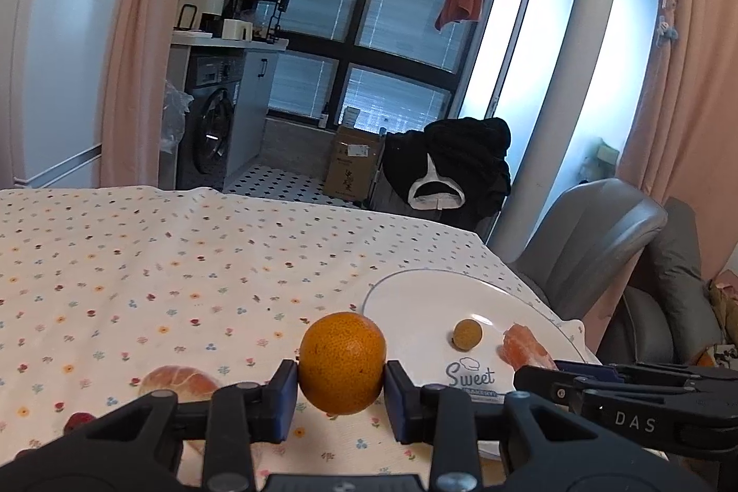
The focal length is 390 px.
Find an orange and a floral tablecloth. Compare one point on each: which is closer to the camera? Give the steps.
Orange: at (343, 363), depth ≈ 14.2 cm
Floral tablecloth: at (85, 268), depth ≈ 28.9 cm
Compare the depths: 14.2 < 28.9
Closer: orange
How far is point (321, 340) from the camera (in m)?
0.15
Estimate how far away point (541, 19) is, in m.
1.25
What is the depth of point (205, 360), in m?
0.25
